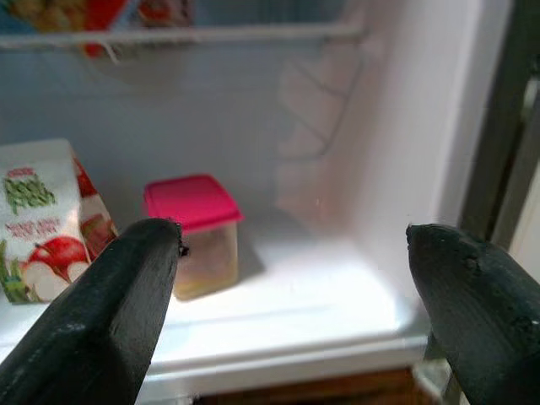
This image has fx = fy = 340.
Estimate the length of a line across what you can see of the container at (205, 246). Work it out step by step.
Real size ≈ 10.4 cm
Endpoints: (182, 177), (219, 289)
Size in the image = √((219 − 182)² + (289 − 177)²) = 118 px
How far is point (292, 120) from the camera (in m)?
0.37
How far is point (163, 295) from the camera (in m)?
0.09
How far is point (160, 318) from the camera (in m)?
0.09
